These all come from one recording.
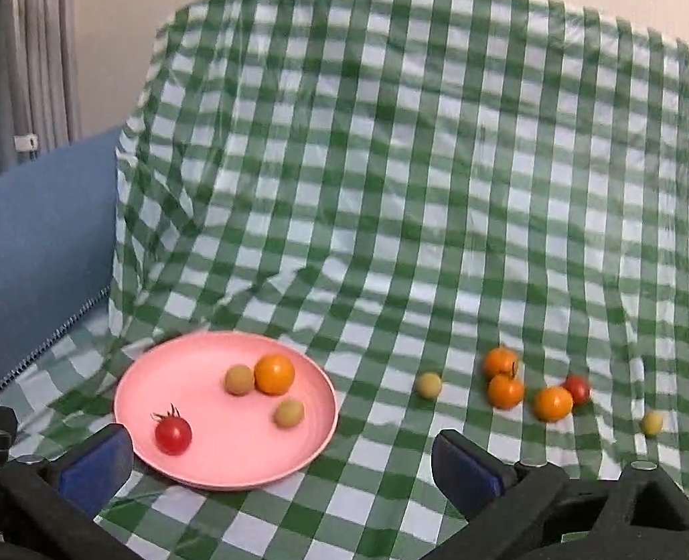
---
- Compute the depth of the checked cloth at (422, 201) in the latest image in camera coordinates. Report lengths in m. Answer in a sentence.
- The depth of the checked cloth at (422, 201) in the latest image is 0.698 meters.
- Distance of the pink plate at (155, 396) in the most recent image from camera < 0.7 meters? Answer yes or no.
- yes
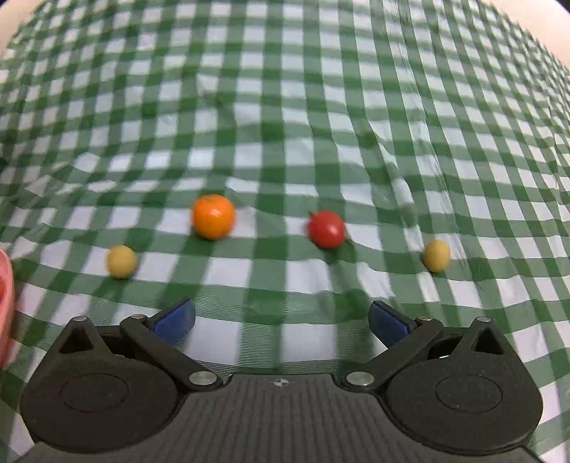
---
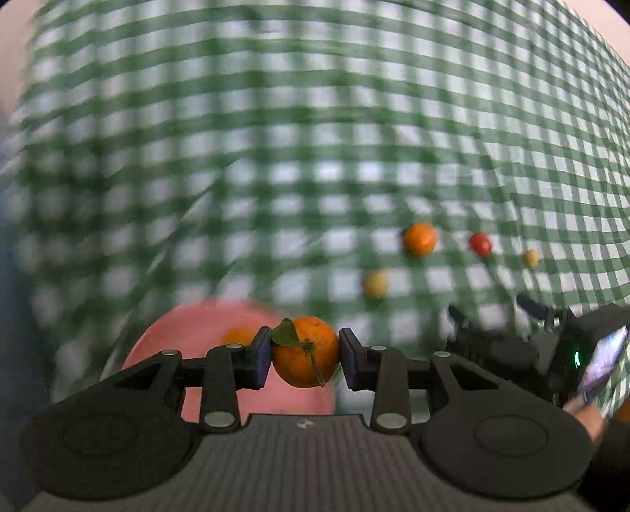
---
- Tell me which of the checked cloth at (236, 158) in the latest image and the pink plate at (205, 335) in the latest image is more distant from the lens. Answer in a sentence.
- Between the checked cloth at (236, 158) in the latest image and the pink plate at (205, 335) in the latest image, the object deeper in the scene is the checked cloth.
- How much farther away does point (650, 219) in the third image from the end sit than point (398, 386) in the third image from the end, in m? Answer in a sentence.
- How much farther point (650, 219) in the third image from the end is than point (398, 386) in the third image from the end from the camera: 0.140 meters.
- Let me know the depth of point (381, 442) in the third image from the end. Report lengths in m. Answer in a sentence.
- The estimated depth of point (381, 442) in the third image from the end from the camera is 0.437 meters.
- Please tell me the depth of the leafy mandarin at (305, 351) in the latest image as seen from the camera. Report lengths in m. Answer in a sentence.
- Along the camera's viewing axis, the leafy mandarin at (305, 351) in the latest image is 0.119 meters out.
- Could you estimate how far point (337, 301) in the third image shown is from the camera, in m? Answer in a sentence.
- Relative to the camera, point (337, 301) in the third image shown sits at a depth of 0.313 meters.
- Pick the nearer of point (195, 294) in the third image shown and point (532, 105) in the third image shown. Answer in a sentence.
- Point (195, 294) in the third image shown and point (532, 105) in the third image shown differ in depth, and the closer of them is point (195, 294) in the third image shown.
